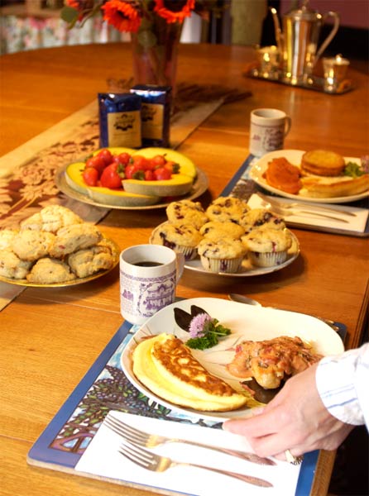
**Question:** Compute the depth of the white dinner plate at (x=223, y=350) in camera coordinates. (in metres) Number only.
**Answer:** 1.3

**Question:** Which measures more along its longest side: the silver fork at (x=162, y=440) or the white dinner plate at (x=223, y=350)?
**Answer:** white dinner plate

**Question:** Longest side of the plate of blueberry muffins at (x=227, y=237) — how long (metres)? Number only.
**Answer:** 0.2

